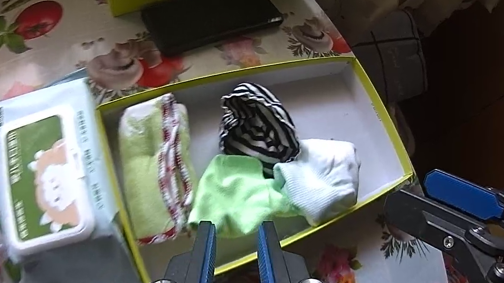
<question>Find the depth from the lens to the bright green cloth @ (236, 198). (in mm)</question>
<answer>roughly 228 mm</answer>
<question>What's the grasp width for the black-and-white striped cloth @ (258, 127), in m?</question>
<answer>roughly 0.064 m</answer>
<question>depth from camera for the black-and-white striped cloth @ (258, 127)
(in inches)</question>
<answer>roughly 9.9 in</answer>
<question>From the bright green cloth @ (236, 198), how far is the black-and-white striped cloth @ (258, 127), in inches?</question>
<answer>roughly 2.5 in</answer>
